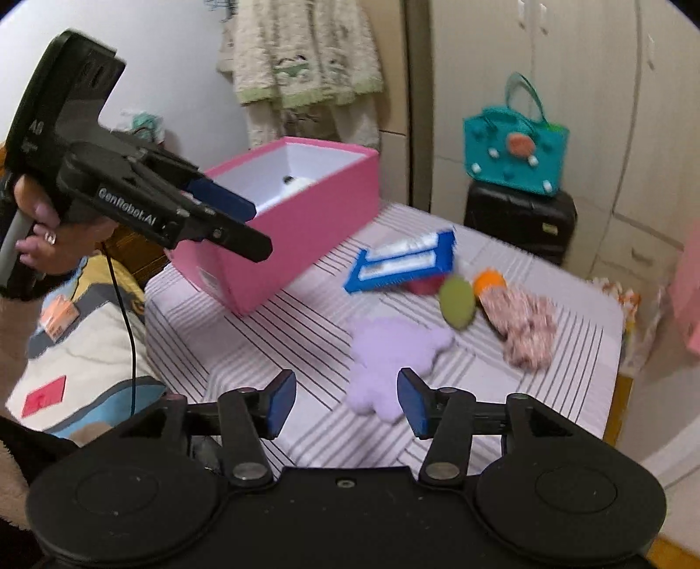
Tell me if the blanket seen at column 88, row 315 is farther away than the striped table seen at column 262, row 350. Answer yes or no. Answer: yes
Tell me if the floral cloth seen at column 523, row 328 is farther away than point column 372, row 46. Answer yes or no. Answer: no
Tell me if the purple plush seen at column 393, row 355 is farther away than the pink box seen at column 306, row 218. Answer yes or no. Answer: no
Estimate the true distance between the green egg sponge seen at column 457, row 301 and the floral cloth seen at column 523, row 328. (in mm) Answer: 77 mm
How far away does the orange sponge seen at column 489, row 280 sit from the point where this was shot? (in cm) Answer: 33.0 cm
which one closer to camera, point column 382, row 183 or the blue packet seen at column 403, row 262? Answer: the blue packet seen at column 403, row 262
